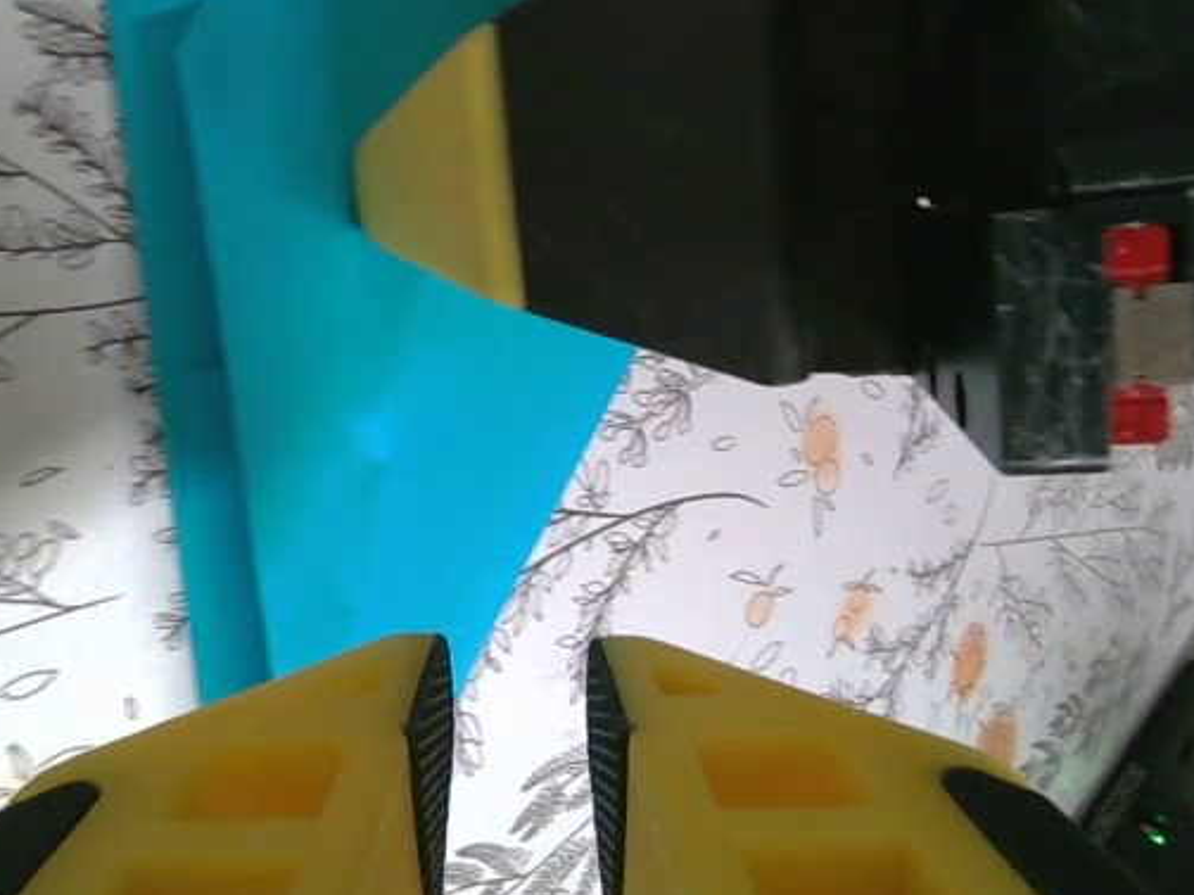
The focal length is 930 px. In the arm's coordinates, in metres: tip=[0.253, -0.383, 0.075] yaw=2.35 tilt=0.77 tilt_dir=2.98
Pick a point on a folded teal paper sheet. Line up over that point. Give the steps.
Folded teal paper sheet: at (357, 409)
Going straight down, the gripper lands at: (279, 559)
Offset right in the image ≈ 0.013 m
Offset up in the image ≈ 0.022 m
Image right, in the arm's axes = (cos(yaw), sin(yaw)) = (cos(2.35), sin(2.35)) = (-0.703, 0.711)
Image up, in the arm's axes = (-sin(yaw), cos(yaw)) = (-0.711, -0.703)
Move = offset right × image right + offset up × image up = 0.013 × (-0.703, 0.711) + 0.022 × (-0.711, -0.703) = (-0.025, -0.006) m
New position = tip + move = (0.253, -0.383) + (-0.025, -0.006) = (0.228, -0.389) m
Length of the move = √((-0.025)² + (-0.006)²) = 0.026 m
Lined up before the move (within 0.02 m)? 0.026 ≥ 0.02, so no
